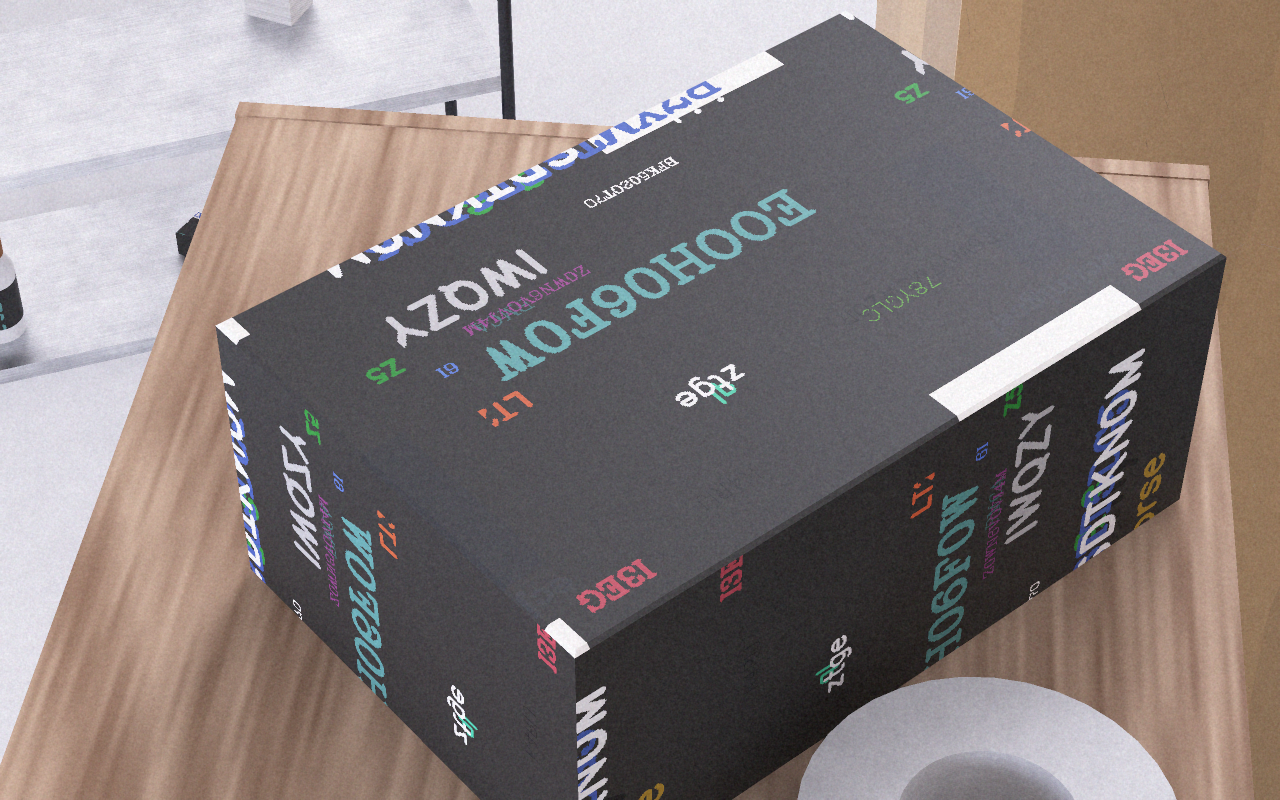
the depth at the box at (716, 422) (centimeters)?
Roughly 46.1 centimetres
Hey, which is nearer the camera, the spot at pixel (840, 465) or the spot at pixel (74, 395)?
The spot at pixel (840, 465)
Say which is more distant from the camera: the spot at pixel (1233, 461) or the spot at pixel (690, 483).
The spot at pixel (1233, 461)
Where along the depth axis is the spot at pixel (1028, 344), counting from the camera (centimeters)?
Roughly 47.6 centimetres
Let me know the depth of the spot at pixel (748, 765). Measure in centimeters.
Roughly 47.9 centimetres
Checking: how far is the spot at pixel (279, 431) from my camera right now (centimeters)?
Roughly 47.9 centimetres
